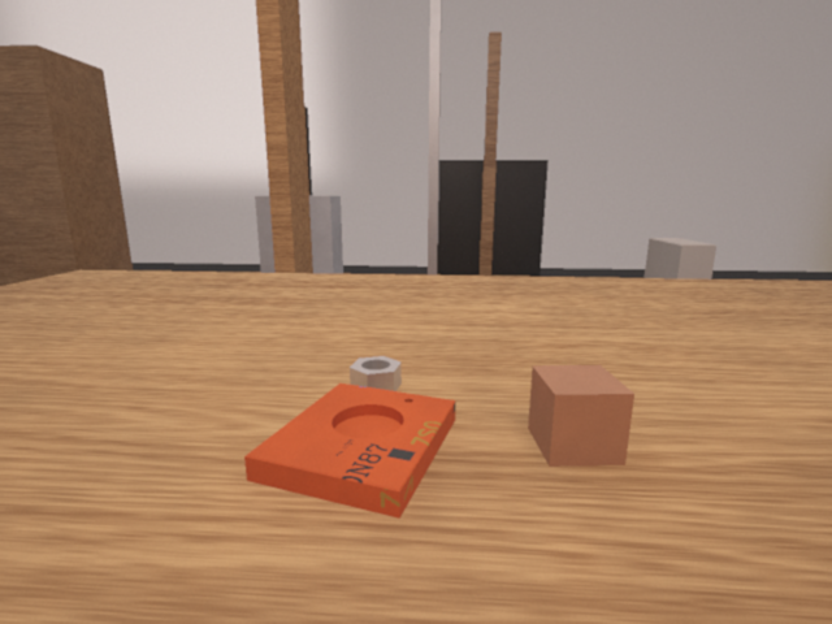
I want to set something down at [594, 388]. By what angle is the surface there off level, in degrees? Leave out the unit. 1
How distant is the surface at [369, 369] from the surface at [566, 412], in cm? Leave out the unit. 11.0
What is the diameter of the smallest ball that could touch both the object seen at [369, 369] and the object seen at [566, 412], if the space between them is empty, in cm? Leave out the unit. 7.5
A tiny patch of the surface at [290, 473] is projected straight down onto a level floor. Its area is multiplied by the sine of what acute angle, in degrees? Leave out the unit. 1
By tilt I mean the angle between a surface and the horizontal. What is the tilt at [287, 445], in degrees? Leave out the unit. 0
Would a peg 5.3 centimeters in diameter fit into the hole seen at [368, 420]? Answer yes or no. no
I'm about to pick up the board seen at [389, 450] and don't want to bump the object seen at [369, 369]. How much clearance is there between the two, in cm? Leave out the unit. 0.9
